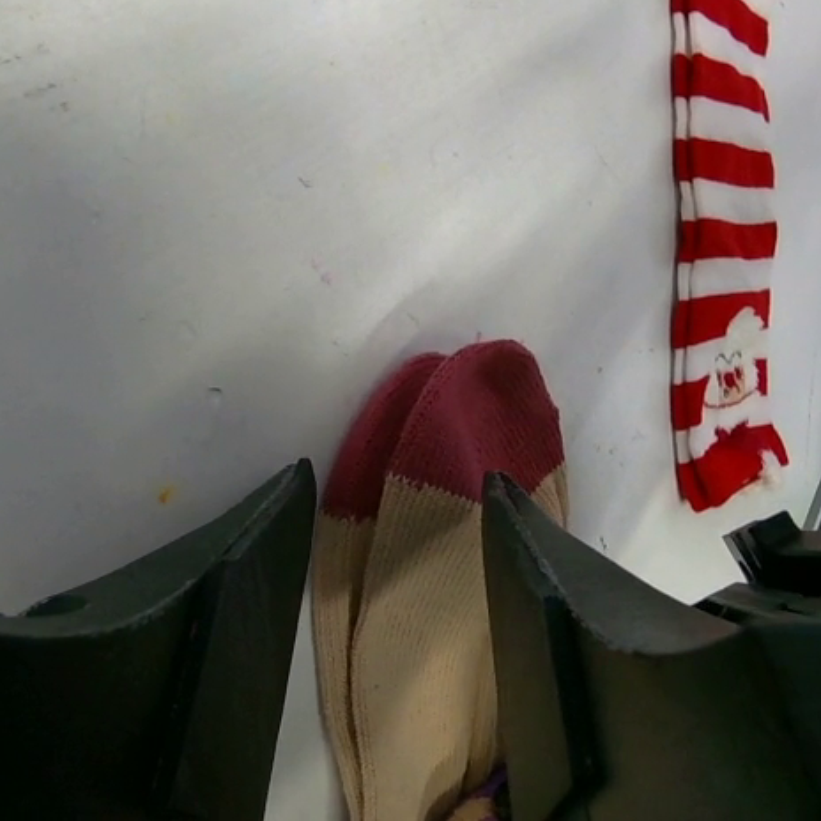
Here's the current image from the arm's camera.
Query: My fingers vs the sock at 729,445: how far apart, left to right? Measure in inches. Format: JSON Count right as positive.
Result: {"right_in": 5.5}
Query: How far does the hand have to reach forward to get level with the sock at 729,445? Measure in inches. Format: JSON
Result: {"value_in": 3.9}
